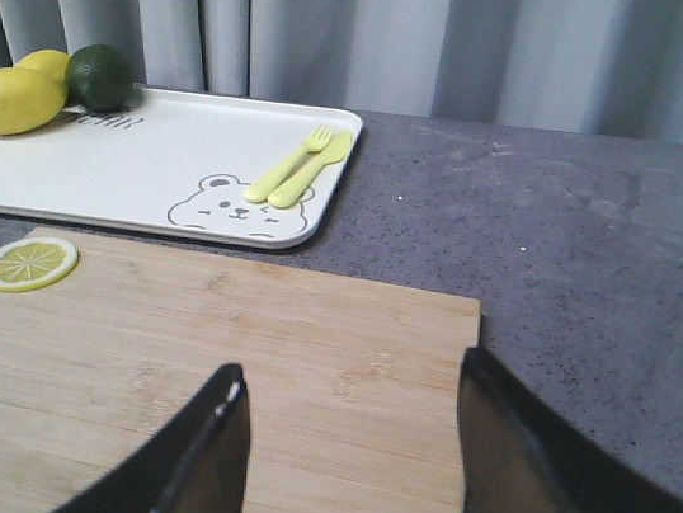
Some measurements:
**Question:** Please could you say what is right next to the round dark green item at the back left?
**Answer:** Yellow lemon-like fruit

**Question:** How far from the camera would you say the spot at pixel 295,287 is?
**Answer:** 41.4 cm from the camera.

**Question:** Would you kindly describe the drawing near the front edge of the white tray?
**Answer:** It is a simple line drawing of a bear's face.

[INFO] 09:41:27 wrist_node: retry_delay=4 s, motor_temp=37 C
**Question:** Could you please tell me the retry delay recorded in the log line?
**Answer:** The retry delay is 4 s.

**Question:** How far away does the tray located at 136,170 sit from the point where this was shot?
**Answer:** Close to 56.2 cm.

**Question:** Estimate how far from the lens the spot at pixel 406,113 is.
**Answer:** It's roughly 73.7 cm from the lens.

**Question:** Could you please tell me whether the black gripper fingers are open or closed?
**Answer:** Open

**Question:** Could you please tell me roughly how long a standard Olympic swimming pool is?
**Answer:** 50 metres

